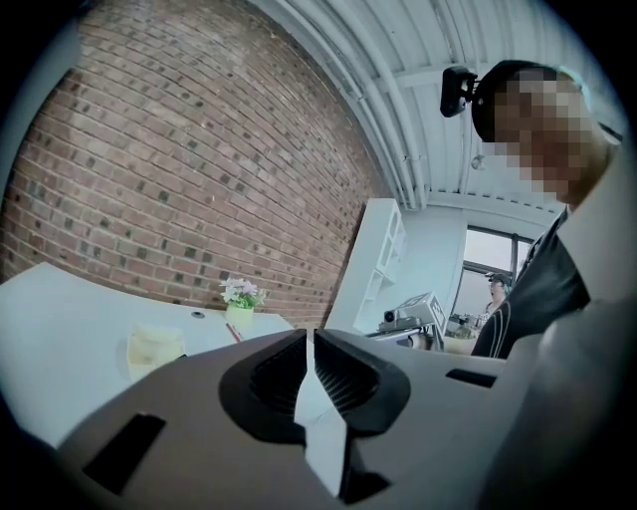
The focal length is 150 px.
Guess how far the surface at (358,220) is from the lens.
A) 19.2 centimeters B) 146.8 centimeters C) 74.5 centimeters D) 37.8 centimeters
B)

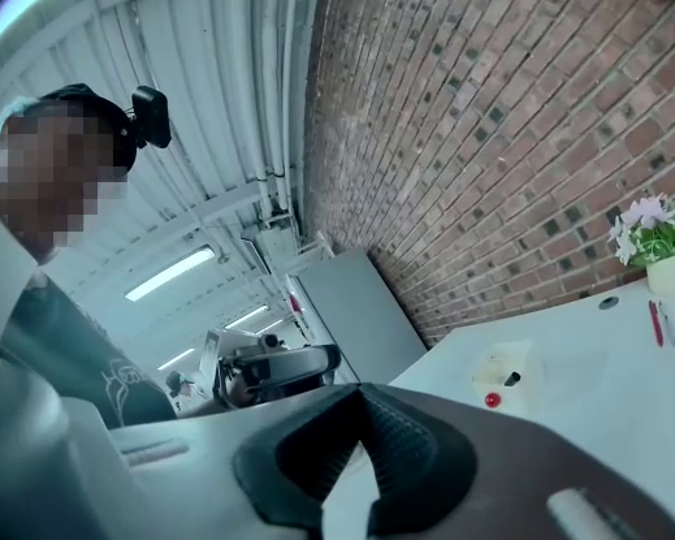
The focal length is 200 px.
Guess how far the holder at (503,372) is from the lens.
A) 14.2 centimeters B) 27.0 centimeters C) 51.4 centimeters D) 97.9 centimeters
B)

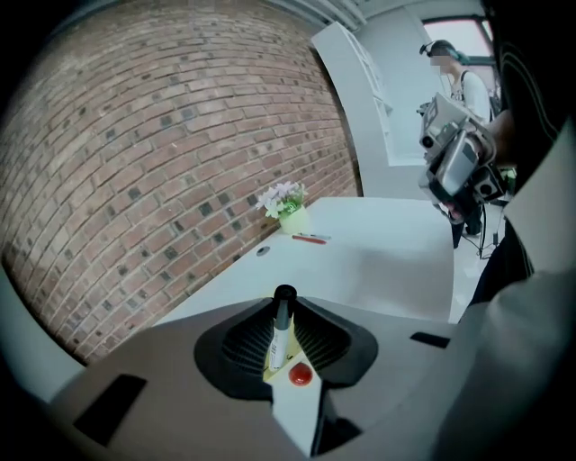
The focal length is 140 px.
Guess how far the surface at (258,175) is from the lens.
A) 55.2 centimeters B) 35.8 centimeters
A)

